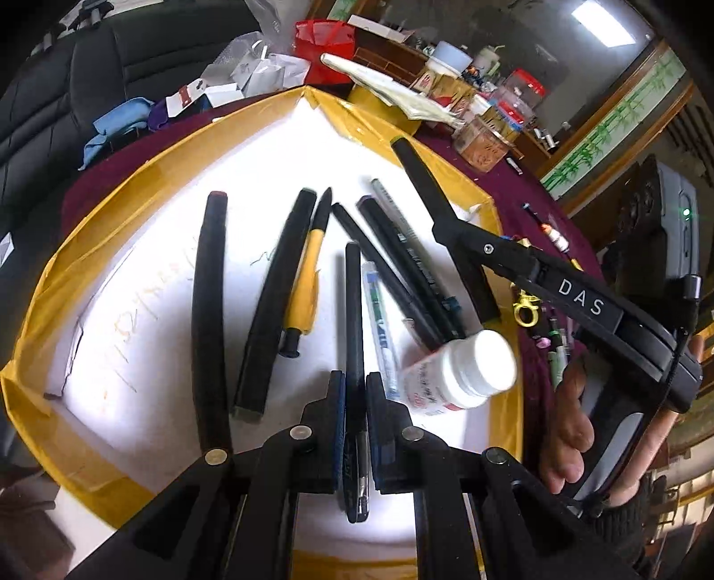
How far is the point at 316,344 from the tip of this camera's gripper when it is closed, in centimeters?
2.5

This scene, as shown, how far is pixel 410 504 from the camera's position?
116 millimetres

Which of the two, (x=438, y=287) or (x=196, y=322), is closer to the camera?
(x=196, y=322)

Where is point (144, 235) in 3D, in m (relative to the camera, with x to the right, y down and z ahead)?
(-0.114, -0.039, 0.115)

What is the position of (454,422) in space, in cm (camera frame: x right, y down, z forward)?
(6.3, 7.1, 15.0)

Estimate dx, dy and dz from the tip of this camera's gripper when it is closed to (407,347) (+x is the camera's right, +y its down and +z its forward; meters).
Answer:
(0.032, -0.011, 0.029)

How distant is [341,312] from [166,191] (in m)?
0.12

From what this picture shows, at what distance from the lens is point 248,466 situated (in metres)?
0.07

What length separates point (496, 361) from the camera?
106 millimetres

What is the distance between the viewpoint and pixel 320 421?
86mm

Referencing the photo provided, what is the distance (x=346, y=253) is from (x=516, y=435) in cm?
14.3

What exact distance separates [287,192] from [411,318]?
118 mm

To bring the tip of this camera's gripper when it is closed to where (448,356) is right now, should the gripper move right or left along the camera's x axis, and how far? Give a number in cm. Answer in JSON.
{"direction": "right", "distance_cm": 4.3}

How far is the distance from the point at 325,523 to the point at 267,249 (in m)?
0.15

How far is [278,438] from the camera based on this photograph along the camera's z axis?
0.243ft

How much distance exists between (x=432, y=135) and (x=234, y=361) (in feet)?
1.51

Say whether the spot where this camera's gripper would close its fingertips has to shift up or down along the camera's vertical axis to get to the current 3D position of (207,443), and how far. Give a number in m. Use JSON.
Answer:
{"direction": "down", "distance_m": 0.018}

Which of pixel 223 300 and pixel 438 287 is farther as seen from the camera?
pixel 438 287

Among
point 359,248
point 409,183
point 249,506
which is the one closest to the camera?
point 249,506

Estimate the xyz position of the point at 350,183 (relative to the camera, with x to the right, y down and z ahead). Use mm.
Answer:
(-2, -101, 208)

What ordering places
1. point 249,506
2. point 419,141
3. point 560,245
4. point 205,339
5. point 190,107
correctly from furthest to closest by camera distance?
1. point 190,107
2. point 560,245
3. point 419,141
4. point 205,339
5. point 249,506

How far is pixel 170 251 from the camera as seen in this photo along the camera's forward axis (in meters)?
0.12

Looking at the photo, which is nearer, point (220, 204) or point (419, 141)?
point (220, 204)

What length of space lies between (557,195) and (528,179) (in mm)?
887

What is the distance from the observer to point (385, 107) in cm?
27.3

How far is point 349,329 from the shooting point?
0.456 ft

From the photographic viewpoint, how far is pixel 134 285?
4.11 inches
